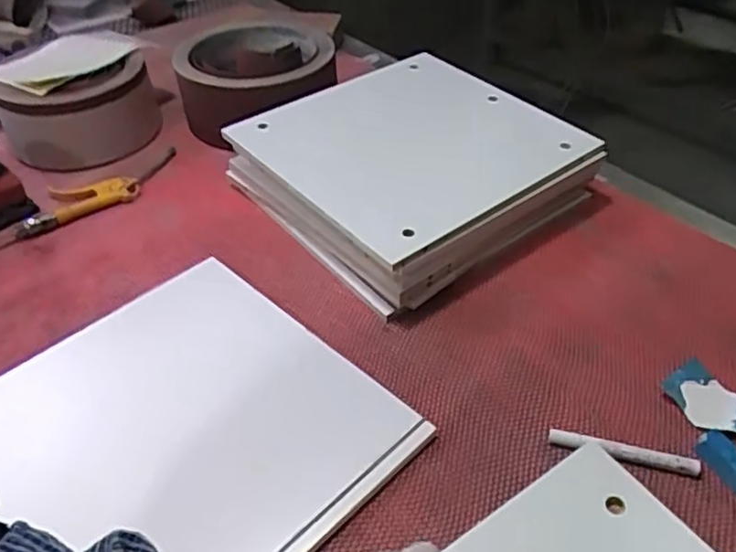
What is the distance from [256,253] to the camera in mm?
910

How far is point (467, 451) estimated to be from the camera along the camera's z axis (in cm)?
66.5

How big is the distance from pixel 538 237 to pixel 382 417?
0.381 metres

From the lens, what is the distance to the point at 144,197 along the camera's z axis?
0.996 metres

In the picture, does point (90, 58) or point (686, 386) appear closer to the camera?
point (686, 386)

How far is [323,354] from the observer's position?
0.763 meters

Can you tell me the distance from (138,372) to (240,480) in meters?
0.226

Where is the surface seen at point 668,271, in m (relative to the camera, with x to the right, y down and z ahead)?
(0.406, -0.005, 0.860)

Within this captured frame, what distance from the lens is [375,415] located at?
72.3 cm

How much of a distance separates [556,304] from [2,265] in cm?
72.8

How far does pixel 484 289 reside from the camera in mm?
846

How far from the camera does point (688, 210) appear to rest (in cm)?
105.0

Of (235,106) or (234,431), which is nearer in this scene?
(234,431)

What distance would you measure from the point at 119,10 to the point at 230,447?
998 mm

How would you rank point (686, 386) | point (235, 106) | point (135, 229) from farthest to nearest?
point (235, 106), point (135, 229), point (686, 386)

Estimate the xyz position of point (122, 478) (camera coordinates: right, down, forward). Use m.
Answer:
(-0.331, 0.275, 0.916)

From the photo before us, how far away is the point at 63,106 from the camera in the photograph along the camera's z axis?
0.979 meters

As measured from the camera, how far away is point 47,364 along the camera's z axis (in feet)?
3.145

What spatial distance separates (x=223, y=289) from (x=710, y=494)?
608mm

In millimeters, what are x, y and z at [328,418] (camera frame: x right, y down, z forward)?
(-45, 165, 766)

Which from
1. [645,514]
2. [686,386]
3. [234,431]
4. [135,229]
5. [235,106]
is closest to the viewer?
[645,514]

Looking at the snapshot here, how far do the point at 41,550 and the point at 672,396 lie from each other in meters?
0.620

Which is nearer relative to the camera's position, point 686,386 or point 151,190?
point 686,386
